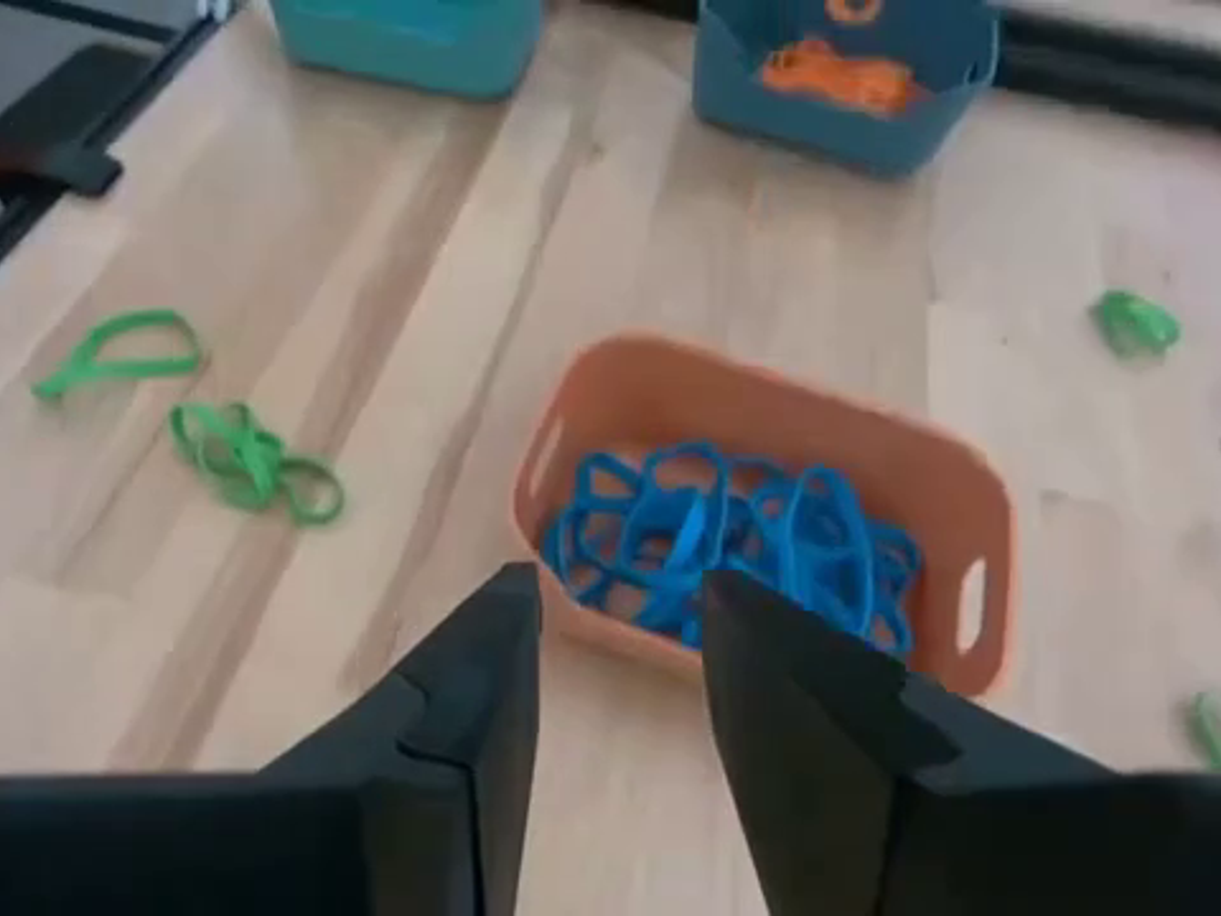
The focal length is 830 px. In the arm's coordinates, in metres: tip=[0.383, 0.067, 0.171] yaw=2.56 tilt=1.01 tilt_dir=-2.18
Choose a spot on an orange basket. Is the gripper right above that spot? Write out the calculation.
Orange basket: pixel (655, 393)
Where the gripper would land: (544, 871)
Error right in the picture ≈ 0.038 m
Error up in the picture ≈ 0.154 m
Picture right, in the arm's axes = (cos(yaw), sin(yaw)) = (cos(2.56), sin(2.56)) = (-0.836, 0.549)
Picture up, in the arm's axes = (-sin(yaw), cos(yaw)) = (-0.549, -0.836)
Move = error right · picture right + error up · picture up = 0.038 · (-0.836, 0.549) + 0.154 · (-0.549, -0.836) = (-0.116, -0.108) m
New position = tip + move = (0.383, 0.067) + (-0.116, -0.108) = (0.267, -0.041) m
Distance to move = √((-0.116)² + (-0.108)²) = 0.158 m
Lined up (within 0.02 m)? 0.158 ≥ 0.02, so no
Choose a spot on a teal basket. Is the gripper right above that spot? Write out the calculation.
Teal basket: pixel (433, 47)
Where the gripper would land: (544, 871)
Error right in the picture ≈ -0.063 m
Error up in the picture ≈ 0.383 m
Picture right, in the arm's axes = (cos(yaw), sin(yaw)) = (cos(2.56), sin(2.56)) = (-0.836, 0.549)
Picture up, in the arm's axes = (-sin(yaw), cos(yaw)) = (-0.549, -0.836)
Move = error right · picture right + error up · picture up = -0.063 · (-0.836, 0.549) + 0.383 · (-0.549, -0.836) = (-0.158, -0.355) m
New position = tip + move = (0.383, 0.067) + (-0.158, -0.355) = (0.225, -0.288) m
Distance to move = √((-0.158)² + (-0.355)²) = 0.389 m
Lined up (within 0.02 m)? 0.389 ≥ 0.02, so no
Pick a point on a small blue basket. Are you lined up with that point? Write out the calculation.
Small blue basket: pixel (761, 113)
Where the gripper would land: (544, 871)
Error right in the picture ≈ 0.115 m
Error up in the picture ≈ 0.371 m
Picture right, in the arm's axes = (cos(yaw), sin(yaw)) = (cos(2.56), sin(2.56)) = (-0.836, 0.549)
Picture up, in the arm's axes = (-sin(yaw), cos(yaw)) = (-0.549, -0.836)
Move = error right · picture right + error up · picture up = 0.115 · (-0.836, 0.549) + 0.371 · (-0.549, -0.836) = (-0.300, -0.247) m
New position = tip + move = (0.383, 0.067) + (-0.300, -0.247) = (0.083, -0.180) m
Distance to move = √((-0.300)² + (-0.247)²) = 0.389 m
Lined up (within 0.02 m)? 0.389 ≥ 0.02, so no
